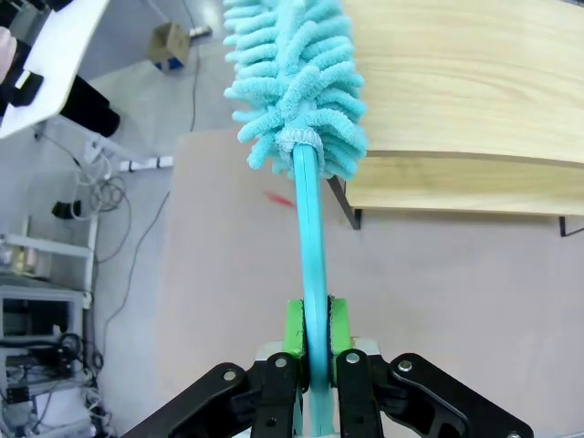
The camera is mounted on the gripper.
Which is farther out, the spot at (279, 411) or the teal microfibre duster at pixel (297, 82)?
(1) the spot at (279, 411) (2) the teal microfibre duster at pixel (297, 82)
2

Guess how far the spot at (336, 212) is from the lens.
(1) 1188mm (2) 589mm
2

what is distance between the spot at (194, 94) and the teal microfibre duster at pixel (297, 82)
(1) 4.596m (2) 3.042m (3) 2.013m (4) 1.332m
3

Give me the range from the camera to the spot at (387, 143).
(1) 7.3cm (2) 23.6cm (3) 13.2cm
2

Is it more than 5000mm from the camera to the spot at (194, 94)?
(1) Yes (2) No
2

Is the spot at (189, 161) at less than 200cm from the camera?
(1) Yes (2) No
1

